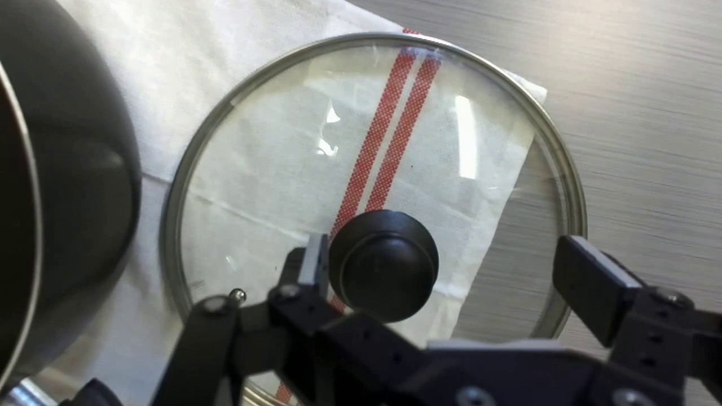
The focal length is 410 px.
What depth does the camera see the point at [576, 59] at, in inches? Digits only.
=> 9.4
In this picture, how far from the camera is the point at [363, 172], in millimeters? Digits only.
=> 243
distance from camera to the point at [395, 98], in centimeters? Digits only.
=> 23.5
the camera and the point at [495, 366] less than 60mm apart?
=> no
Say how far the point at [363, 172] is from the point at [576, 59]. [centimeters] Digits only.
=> 13.9
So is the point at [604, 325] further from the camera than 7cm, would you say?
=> yes
